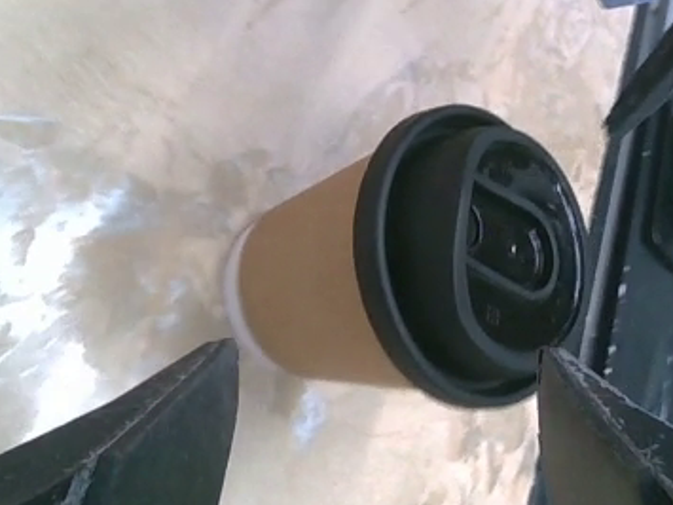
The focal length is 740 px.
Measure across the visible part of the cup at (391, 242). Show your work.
True size: about 11.5 cm
Opposite edges: (257, 218), (582, 277)
Apparent size = sqrt((582 - 257)^2 + (277 - 218)^2) = 330 px
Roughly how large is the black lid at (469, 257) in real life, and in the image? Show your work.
True size: about 8.7 cm
Opposite edges: (469, 107), (469, 405)
Apparent size = 405 - 107 = 298 px
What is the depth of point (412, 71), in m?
0.356
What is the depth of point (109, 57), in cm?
24.2
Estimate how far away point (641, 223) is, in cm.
49.2
